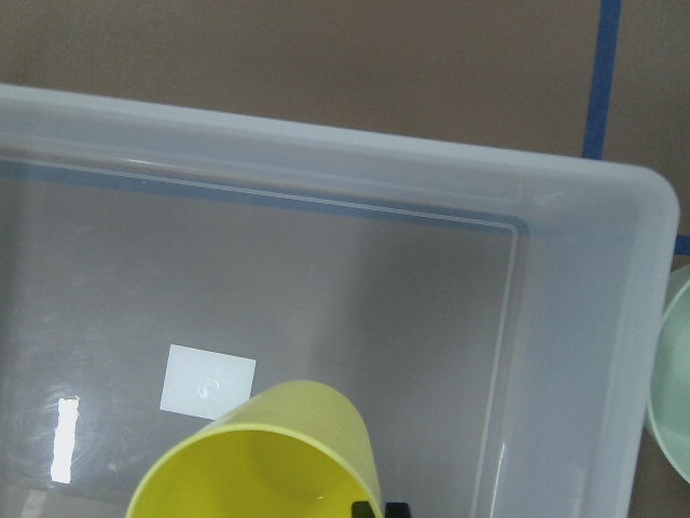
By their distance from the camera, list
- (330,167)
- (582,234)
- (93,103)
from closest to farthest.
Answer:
(93,103) < (330,167) < (582,234)

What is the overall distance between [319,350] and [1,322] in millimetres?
163

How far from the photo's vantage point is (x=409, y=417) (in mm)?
254

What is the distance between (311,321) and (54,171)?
5.85 inches

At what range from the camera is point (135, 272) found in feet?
0.828

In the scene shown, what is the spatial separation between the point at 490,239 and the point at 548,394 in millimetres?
78

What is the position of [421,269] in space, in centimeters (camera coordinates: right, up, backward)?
(3.8, -0.4, -25.0)

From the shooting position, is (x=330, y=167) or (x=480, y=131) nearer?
(x=330, y=167)

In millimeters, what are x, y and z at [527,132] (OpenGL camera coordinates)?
(90, 64, -247)

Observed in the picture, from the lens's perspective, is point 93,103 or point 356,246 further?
point 356,246

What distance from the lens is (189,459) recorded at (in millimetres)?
182

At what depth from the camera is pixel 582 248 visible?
0.218 metres

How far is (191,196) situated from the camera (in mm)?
250

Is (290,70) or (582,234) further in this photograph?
(290,70)

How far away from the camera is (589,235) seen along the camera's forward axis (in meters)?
0.208

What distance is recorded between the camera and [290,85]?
24.7 cm

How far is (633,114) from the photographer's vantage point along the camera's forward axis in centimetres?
24.6

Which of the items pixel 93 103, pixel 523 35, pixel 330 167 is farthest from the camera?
pixel 523 35

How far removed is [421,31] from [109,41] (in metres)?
0.154

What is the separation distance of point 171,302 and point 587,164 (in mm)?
197

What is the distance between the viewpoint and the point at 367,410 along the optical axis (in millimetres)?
254

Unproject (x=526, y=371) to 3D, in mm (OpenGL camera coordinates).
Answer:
(91, -55, -251)

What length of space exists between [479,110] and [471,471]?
18.1 cm
